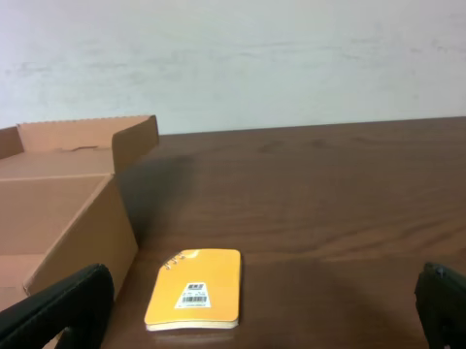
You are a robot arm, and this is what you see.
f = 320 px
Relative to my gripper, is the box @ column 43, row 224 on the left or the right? left
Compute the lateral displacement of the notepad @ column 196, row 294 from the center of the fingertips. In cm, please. left 5.9
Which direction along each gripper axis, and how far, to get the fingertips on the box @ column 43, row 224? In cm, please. left 23.2 / down 11.5 / forward 20.4
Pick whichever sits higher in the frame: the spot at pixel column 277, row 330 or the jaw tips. the jaw tips
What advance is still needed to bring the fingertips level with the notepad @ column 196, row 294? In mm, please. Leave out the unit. 138
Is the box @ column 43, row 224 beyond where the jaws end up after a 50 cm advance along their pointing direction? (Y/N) N
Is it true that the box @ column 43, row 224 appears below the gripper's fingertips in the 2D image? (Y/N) N
